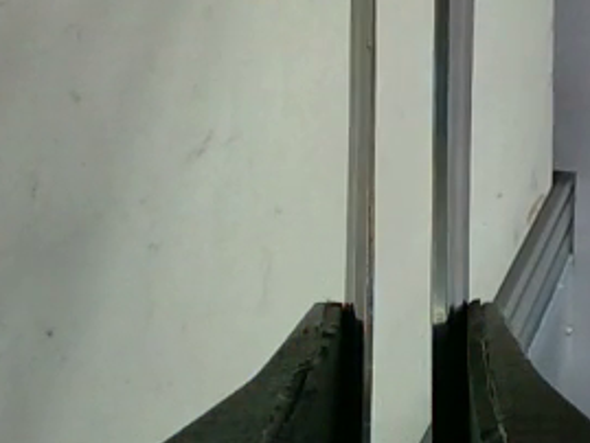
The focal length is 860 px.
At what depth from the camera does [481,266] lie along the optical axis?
0.479 m

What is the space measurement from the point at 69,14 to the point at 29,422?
8.3 centimetres

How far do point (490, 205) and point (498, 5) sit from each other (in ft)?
0.368

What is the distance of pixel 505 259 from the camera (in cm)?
52.8

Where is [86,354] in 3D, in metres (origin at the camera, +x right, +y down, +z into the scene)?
(-0.044, 0.029, 0.202)

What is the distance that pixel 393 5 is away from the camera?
329 millimetres

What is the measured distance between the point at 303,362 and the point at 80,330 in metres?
0.099

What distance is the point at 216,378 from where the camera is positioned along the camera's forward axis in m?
0.251

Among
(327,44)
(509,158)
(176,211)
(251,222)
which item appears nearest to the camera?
(176,211)

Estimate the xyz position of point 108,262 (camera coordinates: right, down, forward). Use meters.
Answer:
(-0.040, 0.009, 0.204)

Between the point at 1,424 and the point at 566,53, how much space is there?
537 millimetres

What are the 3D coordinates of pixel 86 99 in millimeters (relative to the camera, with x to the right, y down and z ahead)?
(-43, -26, 190)

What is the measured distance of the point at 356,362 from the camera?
117mm

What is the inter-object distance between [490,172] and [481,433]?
0.394 metres

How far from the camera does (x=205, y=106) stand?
8.93 inches

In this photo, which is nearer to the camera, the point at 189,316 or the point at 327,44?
the point at 189,316

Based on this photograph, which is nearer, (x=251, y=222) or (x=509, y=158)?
(x=251, y=222)

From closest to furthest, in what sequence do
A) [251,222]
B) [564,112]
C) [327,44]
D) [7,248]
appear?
1. [7,248]
2. [251,222]
3. [327,44]
4. [564,112]

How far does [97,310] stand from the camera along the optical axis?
0.668ft

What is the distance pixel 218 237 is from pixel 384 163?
11.8cm

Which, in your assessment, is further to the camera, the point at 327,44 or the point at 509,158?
the point at 509,158

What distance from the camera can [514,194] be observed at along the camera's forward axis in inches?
20.61

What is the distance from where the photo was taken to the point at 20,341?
18.5 centimetres
